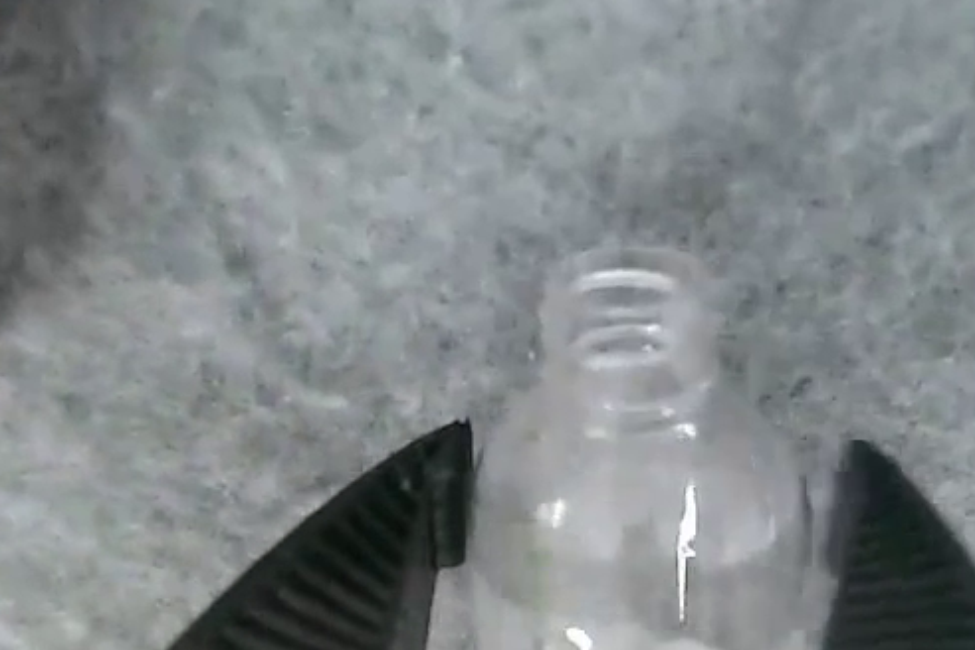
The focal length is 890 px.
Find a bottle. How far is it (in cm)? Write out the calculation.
Location: (643, 545)
Edge pixels: (474, 518), (809, 518)
Apparent size = 809 − 474 = 335 px
True size ≈ 4.6 cm
Distance = focal length × true size / apparent size = 890 × 4.6 / 335 = 12.2 cm
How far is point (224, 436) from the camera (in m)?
0.14
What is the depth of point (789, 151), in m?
0.12
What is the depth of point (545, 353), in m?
0.12
